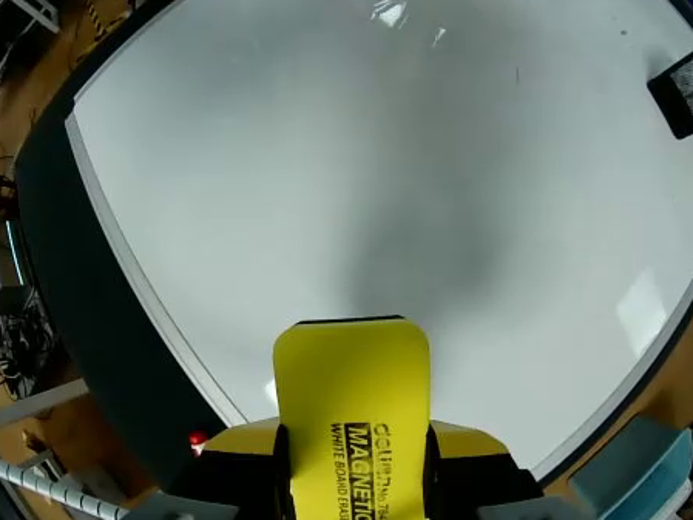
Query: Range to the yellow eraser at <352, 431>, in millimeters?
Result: Maybe 87 millimeters.
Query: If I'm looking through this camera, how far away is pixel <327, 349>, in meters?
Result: 0.091 meters from the camera.
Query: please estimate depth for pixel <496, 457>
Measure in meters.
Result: Its depth is about 0.070 meters.
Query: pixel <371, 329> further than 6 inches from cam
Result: No
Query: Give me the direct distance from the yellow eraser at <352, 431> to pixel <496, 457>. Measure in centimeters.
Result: My estimate is 4.3 centimeters.
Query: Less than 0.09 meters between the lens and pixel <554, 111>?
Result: No
